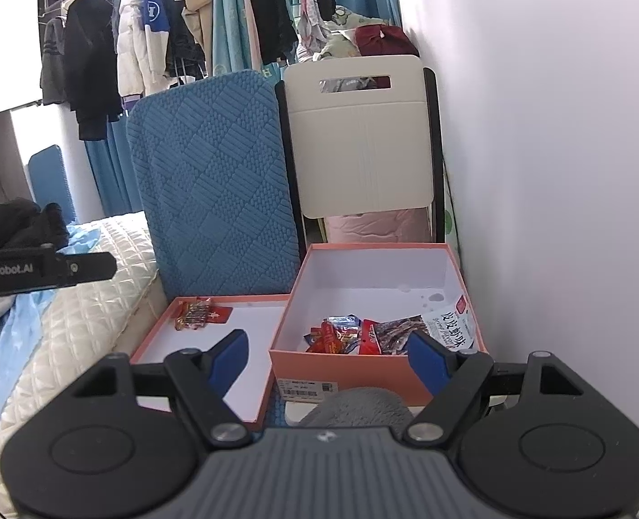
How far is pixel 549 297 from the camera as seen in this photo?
518 mm

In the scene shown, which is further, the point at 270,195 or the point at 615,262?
the point at 270,195

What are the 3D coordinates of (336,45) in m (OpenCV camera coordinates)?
(0.063, -0.870, 1.155)

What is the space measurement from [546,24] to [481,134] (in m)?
0.41

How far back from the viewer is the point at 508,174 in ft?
2.10

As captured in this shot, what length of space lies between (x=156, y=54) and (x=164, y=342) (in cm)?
113.4

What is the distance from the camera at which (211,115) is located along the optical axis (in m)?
0.59

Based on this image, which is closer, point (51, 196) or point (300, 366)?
point (300, 366)

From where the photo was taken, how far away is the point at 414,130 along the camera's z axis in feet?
2.03

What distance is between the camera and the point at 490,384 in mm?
76

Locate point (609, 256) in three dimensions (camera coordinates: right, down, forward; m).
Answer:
(0.403, -0.005, 0.334)

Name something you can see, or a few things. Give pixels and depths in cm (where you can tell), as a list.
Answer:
- deep salmon-pink box [345, 370]: 43.3 cm
- shallow pink lid [151, 342]: 65.6 cm
- large white dried-fish bag [447, 326]

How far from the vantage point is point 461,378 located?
0.07 m

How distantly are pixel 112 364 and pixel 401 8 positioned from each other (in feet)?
5.79

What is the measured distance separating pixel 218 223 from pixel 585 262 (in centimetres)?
69.5

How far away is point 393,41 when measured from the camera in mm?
1133

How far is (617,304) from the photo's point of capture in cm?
32.0

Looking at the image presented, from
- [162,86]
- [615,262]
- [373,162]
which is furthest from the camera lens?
[162,86]
